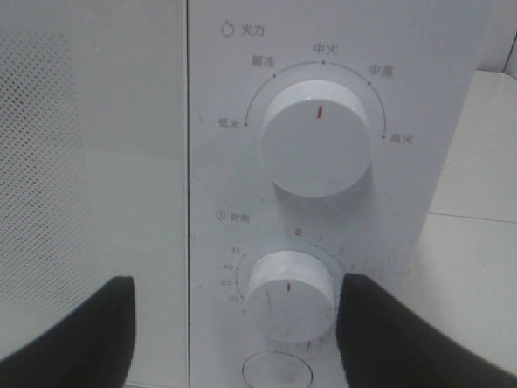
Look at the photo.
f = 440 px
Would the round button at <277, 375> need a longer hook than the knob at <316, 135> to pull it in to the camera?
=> yes
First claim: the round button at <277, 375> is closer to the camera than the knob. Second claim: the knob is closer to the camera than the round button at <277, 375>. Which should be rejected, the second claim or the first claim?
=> the first claim
